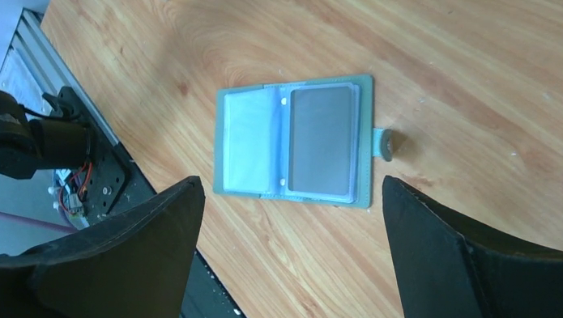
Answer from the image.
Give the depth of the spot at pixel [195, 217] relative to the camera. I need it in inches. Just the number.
5.5
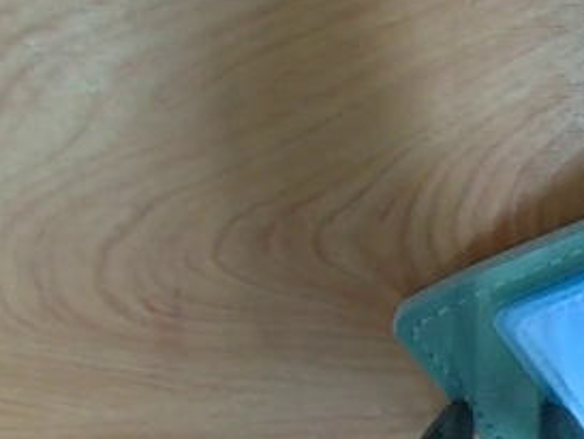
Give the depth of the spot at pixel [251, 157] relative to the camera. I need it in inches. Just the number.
5.0
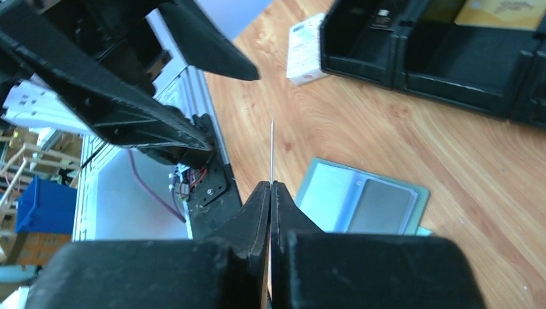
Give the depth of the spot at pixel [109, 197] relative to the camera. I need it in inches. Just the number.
29.8
